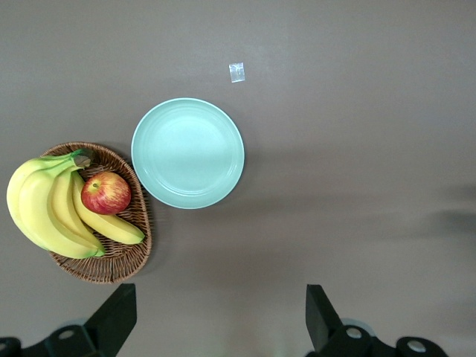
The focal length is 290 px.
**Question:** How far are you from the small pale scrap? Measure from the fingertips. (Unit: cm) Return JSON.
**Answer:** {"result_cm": 41.4}

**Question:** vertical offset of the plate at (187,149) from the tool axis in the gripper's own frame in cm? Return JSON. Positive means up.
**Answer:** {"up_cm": 8.9}

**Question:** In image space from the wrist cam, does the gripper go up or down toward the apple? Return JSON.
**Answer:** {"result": "up"}

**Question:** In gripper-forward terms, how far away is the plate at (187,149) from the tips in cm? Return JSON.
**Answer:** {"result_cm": 36.8}

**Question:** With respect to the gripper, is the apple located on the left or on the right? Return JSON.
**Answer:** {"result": "left"}

